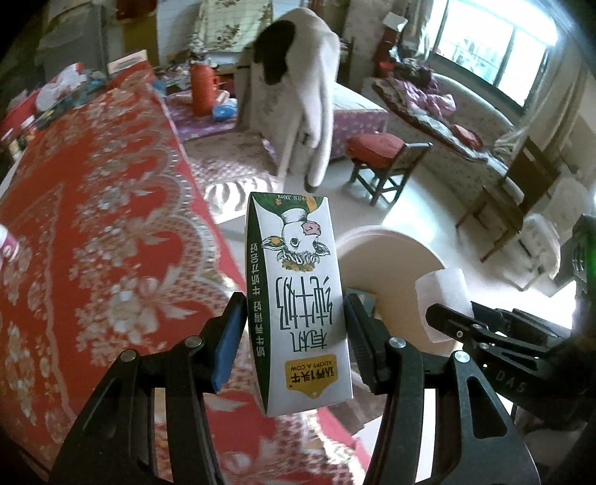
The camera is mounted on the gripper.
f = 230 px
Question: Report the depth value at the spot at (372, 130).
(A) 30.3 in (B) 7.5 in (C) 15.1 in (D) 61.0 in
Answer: (D)

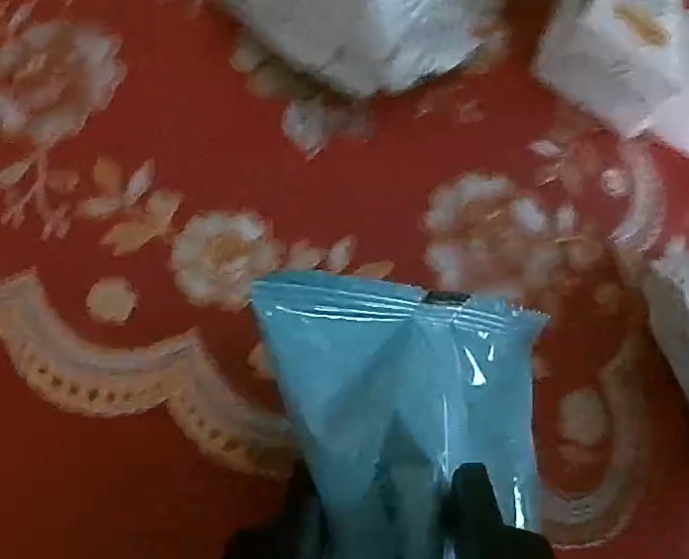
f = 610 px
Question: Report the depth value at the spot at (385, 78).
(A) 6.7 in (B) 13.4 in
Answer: (A)

